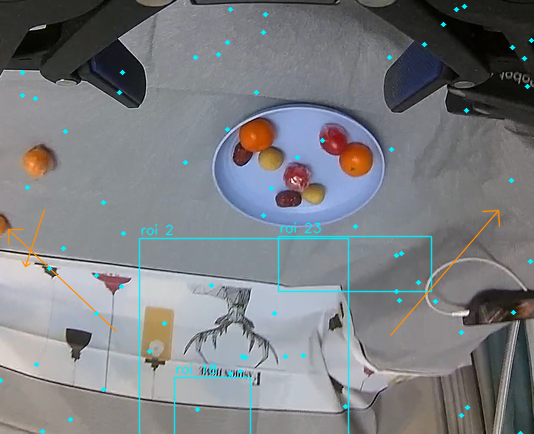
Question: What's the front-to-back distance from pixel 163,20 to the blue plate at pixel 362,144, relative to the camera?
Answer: around 10.9 centimeters

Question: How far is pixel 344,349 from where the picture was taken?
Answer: around 67.6 centimeters

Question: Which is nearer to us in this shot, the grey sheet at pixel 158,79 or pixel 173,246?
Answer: the grey sheet at pixel 158,79

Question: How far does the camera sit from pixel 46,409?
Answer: around 60.4 centimeters

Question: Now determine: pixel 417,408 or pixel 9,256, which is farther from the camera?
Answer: pixel 417,408

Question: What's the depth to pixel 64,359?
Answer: around 65.5 centimeters

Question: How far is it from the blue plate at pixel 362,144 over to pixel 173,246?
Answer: around 34.9 centimeters

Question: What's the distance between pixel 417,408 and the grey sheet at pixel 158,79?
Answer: around 89.9 centimeters

